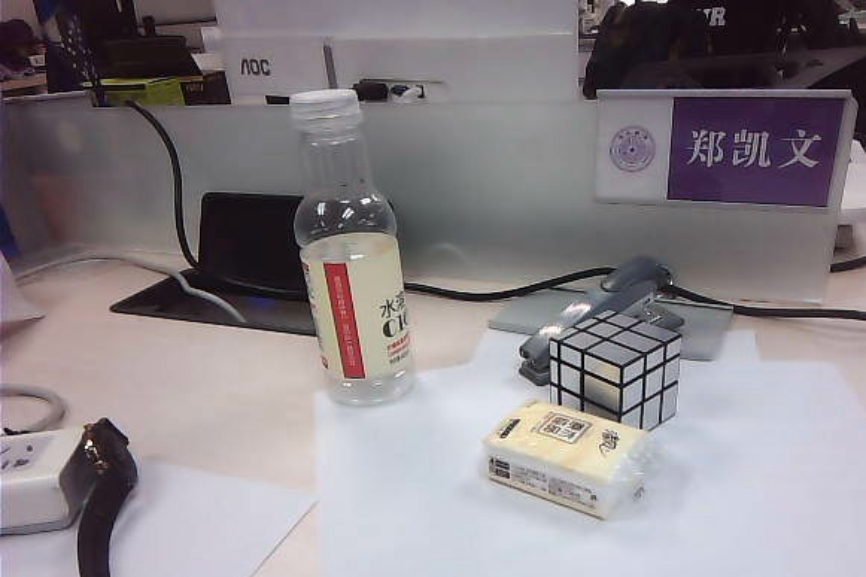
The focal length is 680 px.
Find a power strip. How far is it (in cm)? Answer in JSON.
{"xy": [29, 473], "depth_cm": 36.7}
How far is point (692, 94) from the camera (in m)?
0.517
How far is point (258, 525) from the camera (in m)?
0.369
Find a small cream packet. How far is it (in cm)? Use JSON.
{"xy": [570, 458], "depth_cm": 35.6}
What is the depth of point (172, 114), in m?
0.699
